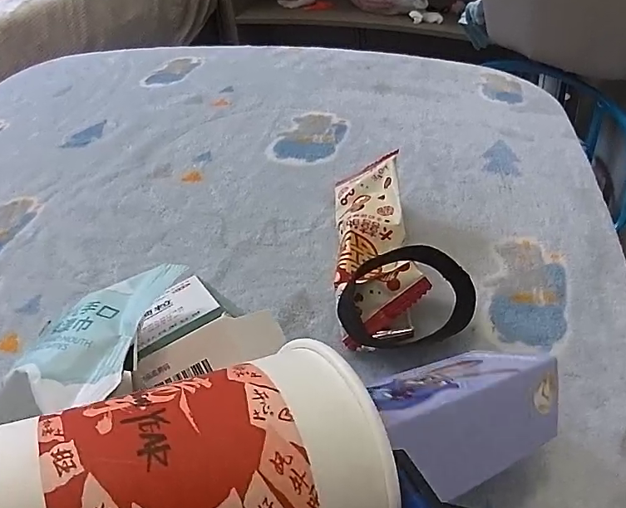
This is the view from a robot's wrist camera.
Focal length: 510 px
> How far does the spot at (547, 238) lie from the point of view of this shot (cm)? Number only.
30.0
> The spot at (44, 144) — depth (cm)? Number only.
41.2
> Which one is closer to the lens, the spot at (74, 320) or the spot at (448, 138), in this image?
spot at (74, 320)
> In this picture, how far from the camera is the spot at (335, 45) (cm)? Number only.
130.3
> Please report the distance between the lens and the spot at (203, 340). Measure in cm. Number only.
16.6
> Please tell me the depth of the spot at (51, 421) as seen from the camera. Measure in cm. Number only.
9.4
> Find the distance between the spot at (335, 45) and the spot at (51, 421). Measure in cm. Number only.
135.5
